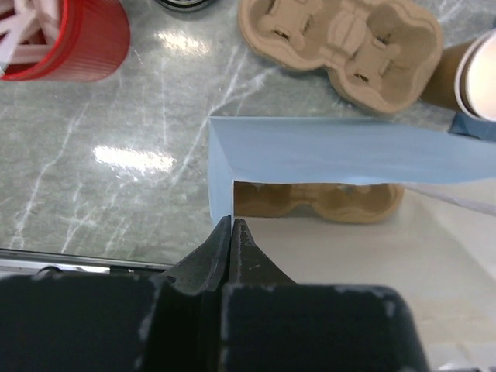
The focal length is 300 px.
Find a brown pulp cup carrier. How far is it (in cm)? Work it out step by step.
Location: (377, 48)
Edges: (263, 56), (440, 56)
Apparent size = 440 - 263 = 177 px
True size ~ 18.7 cm
Depth = focal length * true size / apparent size = 300 * 18.7 / 177 = 31.7 cm
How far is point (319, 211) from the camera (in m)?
0.346
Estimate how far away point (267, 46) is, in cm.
29.4
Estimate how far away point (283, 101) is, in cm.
37.5
